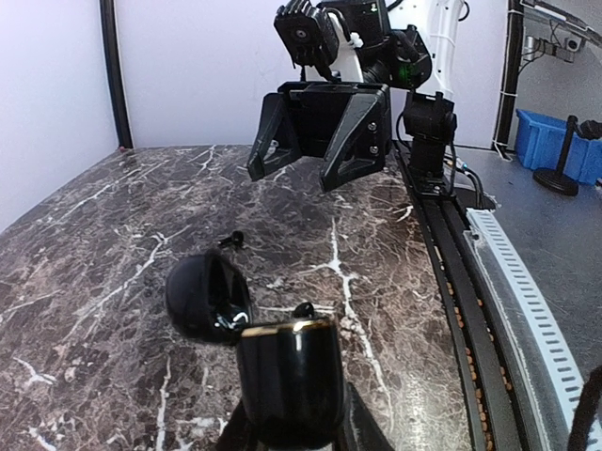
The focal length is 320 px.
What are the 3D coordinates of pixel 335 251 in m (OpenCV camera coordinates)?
(0.048, 0.028, 0.372)

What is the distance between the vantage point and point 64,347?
243 mm

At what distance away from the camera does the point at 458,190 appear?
50.3 cm

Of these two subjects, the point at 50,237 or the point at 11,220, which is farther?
the point at 11,220

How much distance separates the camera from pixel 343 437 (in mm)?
62

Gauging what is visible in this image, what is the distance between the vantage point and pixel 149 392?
0.215m

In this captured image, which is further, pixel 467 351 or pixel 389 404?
pixel 467 351

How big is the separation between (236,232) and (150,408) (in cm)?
23.2

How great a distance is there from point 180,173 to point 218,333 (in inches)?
22.64

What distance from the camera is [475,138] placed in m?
0.699

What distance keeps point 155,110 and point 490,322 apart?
88.0 centimetres

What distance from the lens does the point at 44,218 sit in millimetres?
461

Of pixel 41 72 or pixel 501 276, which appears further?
pixel 41 72

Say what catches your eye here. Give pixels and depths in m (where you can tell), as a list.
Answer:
- black charging case (287,376): 0.058 m
- white perforated strip (513,272): 0.314 m
- small black earbud (303,309)
- black rail (451,244): 0.372 m

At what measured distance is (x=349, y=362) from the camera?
243 millimetres

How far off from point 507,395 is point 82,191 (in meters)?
0.725

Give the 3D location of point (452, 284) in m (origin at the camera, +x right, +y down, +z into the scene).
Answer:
(0.172, 0.062, 0.316)

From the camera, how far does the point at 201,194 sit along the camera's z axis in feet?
1.671
